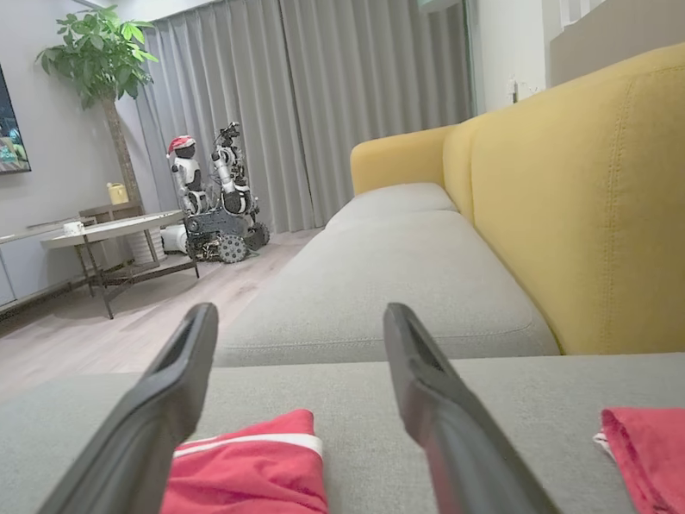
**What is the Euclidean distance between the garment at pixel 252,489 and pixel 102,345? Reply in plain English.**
A string stretched from the garment at pixel 252,489 to pixel 102,345 would measure 181cm.

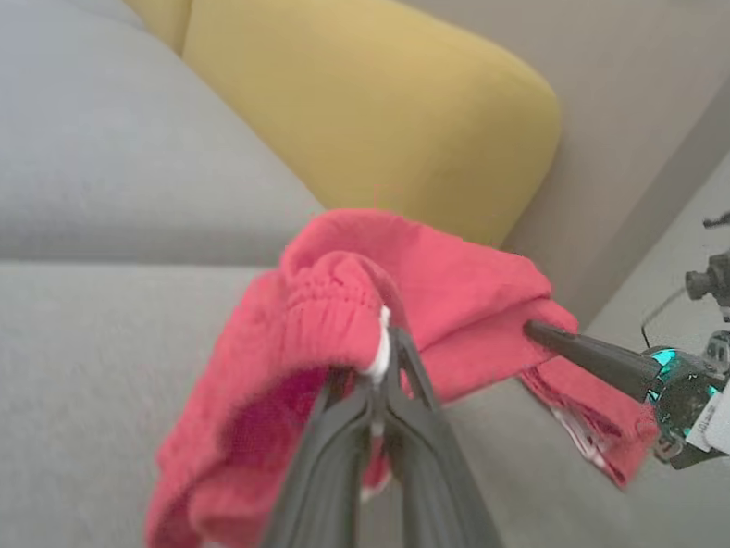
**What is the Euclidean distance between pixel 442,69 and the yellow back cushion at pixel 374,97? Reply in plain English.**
A string stretched from pixel 442,69 to the yellow back cushion at pixel 374,97 would measure 13cm.

